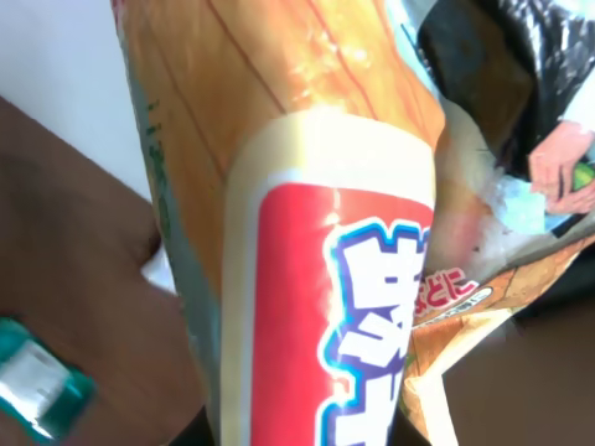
Query: Is point (221, 379) or is point (77, 271) the farther one from the camera?
Result: Point (77, 271)
Query: Measure how much further back point (125, 196) is relative to point (185, 41). Roughly is fine.
Result: 0.63 meters
Query: how far point (26, 302) from the red label at (312, 248)
Roughly is fine.
Result: 0.55 meters
Query: What's the camera's distance to point (26, 302)? Roughly is fine.
Result: 0.49 meters
Query: For this image, is the red label at (312, 248) less than 0.08 meters away from the camera?
Result: Yes
Query: For this image, determine the depth of point (454, 296). Roughly is fine.
Result: 0.12 meters
Query: What is the distance between point (185, 41) and point (513, 418), measured point to point? Roughly is fine.
Result: 1.12 meters
